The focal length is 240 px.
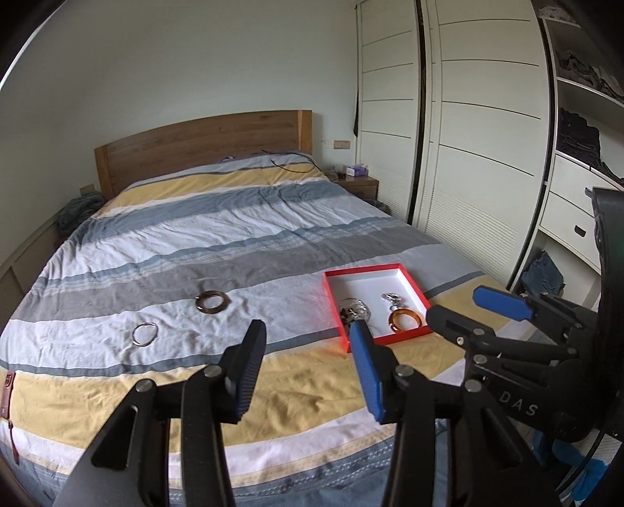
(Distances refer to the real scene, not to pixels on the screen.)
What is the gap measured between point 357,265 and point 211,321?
395 mm

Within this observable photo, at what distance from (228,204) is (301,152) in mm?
941

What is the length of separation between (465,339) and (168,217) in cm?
117.5

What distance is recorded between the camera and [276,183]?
56.28 inches

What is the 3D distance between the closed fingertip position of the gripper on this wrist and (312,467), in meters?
0.261

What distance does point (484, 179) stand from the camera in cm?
99.5

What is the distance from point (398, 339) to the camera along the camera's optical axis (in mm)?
423

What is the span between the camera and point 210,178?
4.512 ft

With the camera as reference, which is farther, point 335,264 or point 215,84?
point 215,84

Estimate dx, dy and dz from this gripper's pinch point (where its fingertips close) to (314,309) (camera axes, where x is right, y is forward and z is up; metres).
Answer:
(0.013, 0.380, -0.067)

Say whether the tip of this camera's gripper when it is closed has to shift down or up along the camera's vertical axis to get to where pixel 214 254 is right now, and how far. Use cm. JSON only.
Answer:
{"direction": "up", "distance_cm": 5.9}

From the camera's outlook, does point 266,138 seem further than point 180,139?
Yes

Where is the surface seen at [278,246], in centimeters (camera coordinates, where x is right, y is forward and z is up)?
(-9.3, 73.2, 4.8)

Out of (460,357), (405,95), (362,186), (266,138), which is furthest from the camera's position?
(362,186)

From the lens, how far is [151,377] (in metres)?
0.332

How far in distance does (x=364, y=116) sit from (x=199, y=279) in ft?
6.636

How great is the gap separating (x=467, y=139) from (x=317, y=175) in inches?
39.80

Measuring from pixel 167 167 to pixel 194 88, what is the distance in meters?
0.666

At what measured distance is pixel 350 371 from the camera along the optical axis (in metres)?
0.373

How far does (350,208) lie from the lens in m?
1.039

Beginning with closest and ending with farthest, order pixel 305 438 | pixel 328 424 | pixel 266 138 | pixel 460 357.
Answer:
pixel 305 438, pixel 328 424, pixel 460 357, pixel 266 138

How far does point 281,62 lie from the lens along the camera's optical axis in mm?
1448

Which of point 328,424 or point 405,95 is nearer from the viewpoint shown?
point 328,424

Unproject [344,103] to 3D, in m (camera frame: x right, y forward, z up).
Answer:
(0.321, 1.816, 1.448)

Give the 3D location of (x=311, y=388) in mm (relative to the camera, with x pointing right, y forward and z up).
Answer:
(5, 354, -206)

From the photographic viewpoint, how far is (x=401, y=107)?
55.14 inches

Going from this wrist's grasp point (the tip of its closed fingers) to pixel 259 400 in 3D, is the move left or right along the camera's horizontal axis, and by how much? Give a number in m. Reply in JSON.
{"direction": "left", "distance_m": 0.077}
